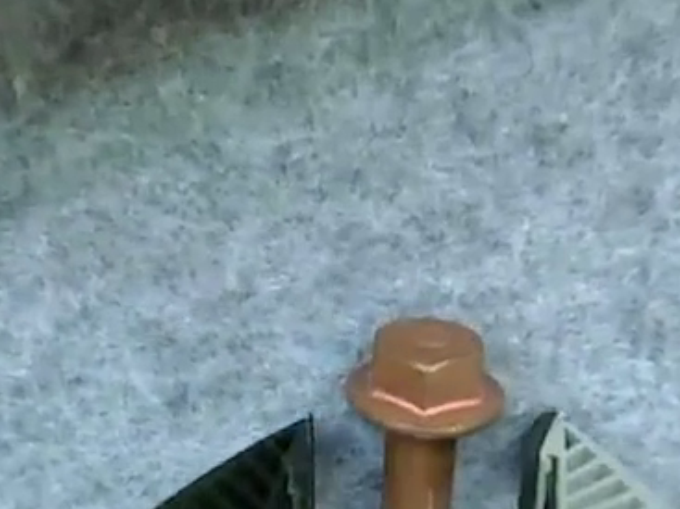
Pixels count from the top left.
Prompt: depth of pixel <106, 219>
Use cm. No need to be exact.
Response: The depth of pixel <106, 219> is 11 cm.

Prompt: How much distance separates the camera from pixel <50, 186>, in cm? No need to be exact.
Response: The camera sees pixel <50, 186> at a depth of 10 cm.

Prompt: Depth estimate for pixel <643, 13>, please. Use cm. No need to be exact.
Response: Relative to the camera, pixel <643, 13> sits at a depth of 10 cm.

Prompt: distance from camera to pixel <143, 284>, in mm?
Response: Pixel <143, 284> lies at roughly 108 mm from the camera.

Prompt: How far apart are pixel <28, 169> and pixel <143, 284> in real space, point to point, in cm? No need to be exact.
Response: The distance separating pixel <28, 169> and pixel <143, 284> is roughly 2 cm.

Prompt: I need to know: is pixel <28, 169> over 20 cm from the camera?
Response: no

